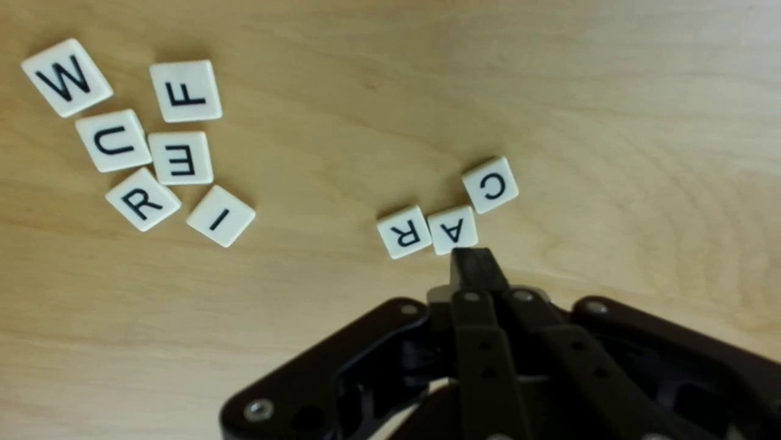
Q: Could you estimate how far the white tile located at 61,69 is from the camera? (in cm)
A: 13.9
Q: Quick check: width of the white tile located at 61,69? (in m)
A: 0.019
